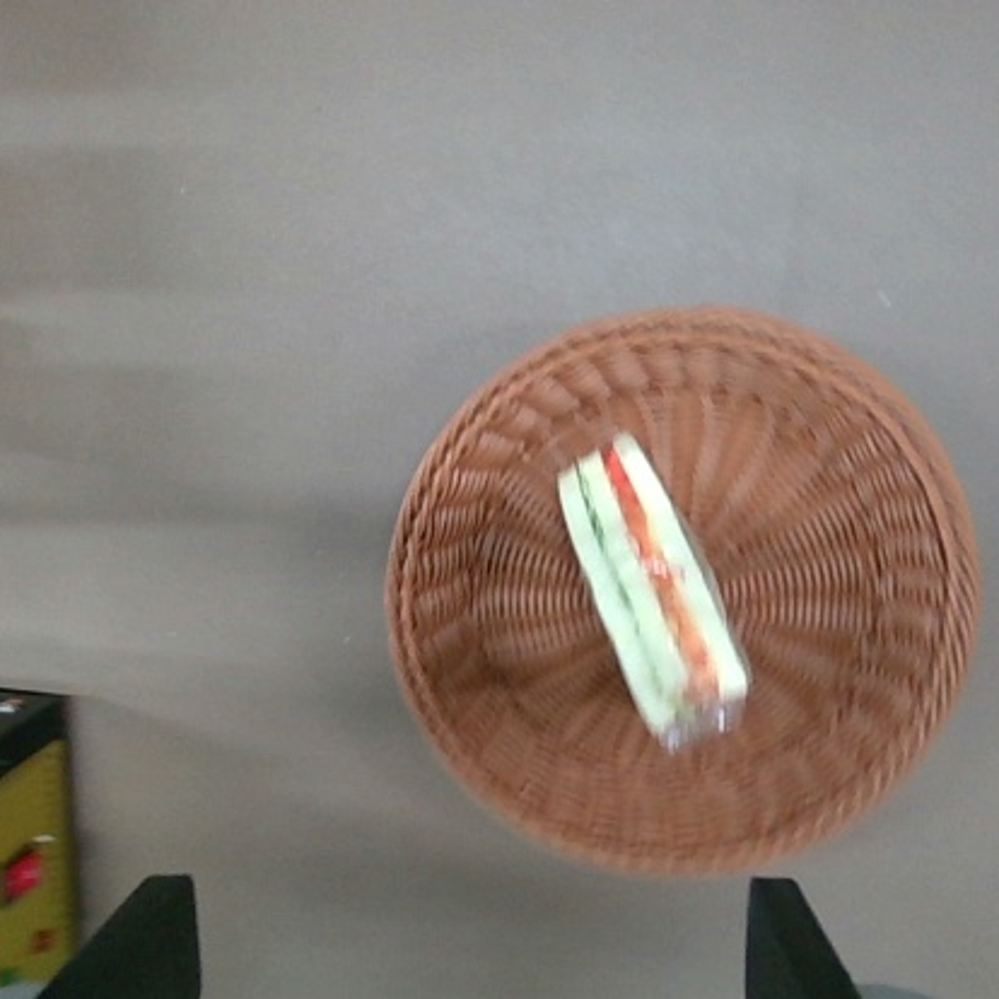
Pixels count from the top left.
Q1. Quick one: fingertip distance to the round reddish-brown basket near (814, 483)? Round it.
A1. That's about 0.38 m.

